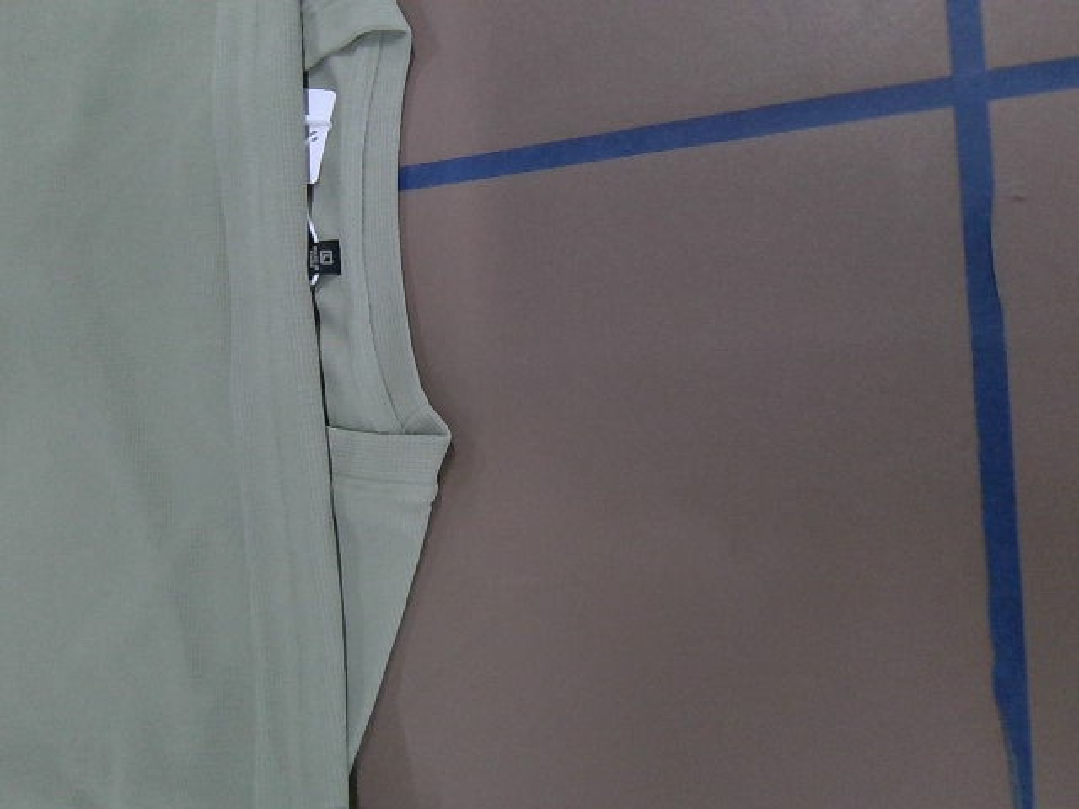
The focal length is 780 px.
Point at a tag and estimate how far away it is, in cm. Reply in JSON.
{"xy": [321, 100], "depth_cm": 32.3}
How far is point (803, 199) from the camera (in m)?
0.265
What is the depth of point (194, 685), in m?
0.332
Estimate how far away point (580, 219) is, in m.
0.287
